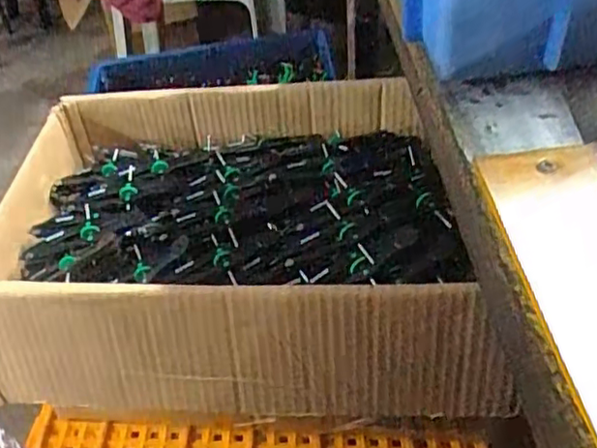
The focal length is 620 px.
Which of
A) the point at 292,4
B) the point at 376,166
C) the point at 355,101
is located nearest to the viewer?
the point at 376,166

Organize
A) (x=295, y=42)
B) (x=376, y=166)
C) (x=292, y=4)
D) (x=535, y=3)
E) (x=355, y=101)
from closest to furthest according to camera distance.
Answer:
1. (x=535, y=3)
2. (x=376, y=166)
3. (x=355, y=101)
4. (x=292, y=4)
5. (x=295, y=42)

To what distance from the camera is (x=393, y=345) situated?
0.466m

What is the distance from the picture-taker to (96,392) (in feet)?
1.698

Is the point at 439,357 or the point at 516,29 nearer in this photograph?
the point at 516,29

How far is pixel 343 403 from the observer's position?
0.497 m

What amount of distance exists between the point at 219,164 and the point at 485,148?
0.352 metres

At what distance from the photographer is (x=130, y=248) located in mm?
546

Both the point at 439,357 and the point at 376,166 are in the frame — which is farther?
the point at 376,166

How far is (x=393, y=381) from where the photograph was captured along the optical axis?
0.482 meters

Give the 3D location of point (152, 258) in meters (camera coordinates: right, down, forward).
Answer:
(-0.127, 0.030, 0.529)

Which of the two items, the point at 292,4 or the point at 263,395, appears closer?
the point at 263,395

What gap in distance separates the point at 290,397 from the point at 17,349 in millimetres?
235

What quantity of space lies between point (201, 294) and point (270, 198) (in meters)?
0.135

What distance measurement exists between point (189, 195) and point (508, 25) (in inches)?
12.84

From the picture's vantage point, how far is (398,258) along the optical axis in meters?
0.496

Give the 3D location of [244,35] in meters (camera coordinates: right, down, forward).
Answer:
(-0.107, -0.367, 1.215)

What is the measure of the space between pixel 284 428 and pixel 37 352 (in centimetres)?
27.0

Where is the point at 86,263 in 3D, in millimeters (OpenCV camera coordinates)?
(-186, 35, 527)

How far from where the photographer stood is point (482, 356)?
46.4cm

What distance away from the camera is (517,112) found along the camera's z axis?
1.128 feet

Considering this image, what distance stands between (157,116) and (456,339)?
0.439m

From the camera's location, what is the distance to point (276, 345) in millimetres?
474
